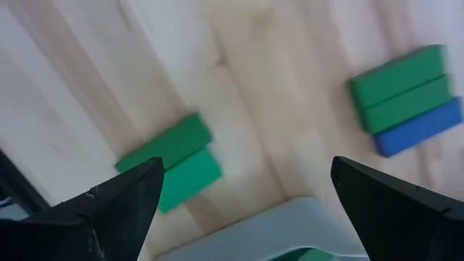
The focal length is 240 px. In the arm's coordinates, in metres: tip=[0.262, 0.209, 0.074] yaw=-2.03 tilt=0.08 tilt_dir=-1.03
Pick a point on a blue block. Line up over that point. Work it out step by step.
Blue block: at (432, 122)
Where the gripper would land: (239, 120)
Gap right in the image ≈ 0.162 m
Gap up in the image ≈ -0.001 m
Image right, in the arm's axes = (cos(yaw), sin(yaw)) = (cos(-2.03), sin(-2.03)) = (-0.443, -0.896)
Image up, in the arm's axes = (-sin(yaw), cos(yaw)) = (0.896, -0.443)
Move = gap right · image right + gap up · image up = 0.162 · (-0.443, -0.896) + (-0.001) · (0.896, -0.443) = (-0.073, -0.145) m
Goal = tip + move = (0.262, 0.209) + (-0.073, -0.145) = (0.189, 0.064) m
Length of the move = √((-0.073)² + (-0.145)²) = 0.162 m
Lined up before the move (within 0.02 m)? 0.162 ≥ 0.02, so no
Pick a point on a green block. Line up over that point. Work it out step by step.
Green block: at (185, 138)
Where the gripper would land: (239, 120)
Gap right in the image ≈ -0.042 m
Gap up in the image ≈ -0.011 m
Image right, in the arm's axes = (cos(yaw), sin(yaw)) = (cos(-2.03), sin(-2.03)) = (-0.443, -0.896)
Image up, in the arm's axes = (-sin(yaw), cos(yaw)) = (0.896, -0.443)
Move = gap right · image right + gap up · image up = -0.042 · (-0.443, -0.896) + (-0.011) · (0.896, -0.443) = (0.009, 0.043) m
Goal = tip + move = (0.262, 0.209) + (0.009, 0.043) = (0.271, 0.252) m
Length of the move = √(0.009² + 0.043²) = 0.044 m
Lined up before the move (within 0.02 m)? 0.044 ≥ 0.02, so no
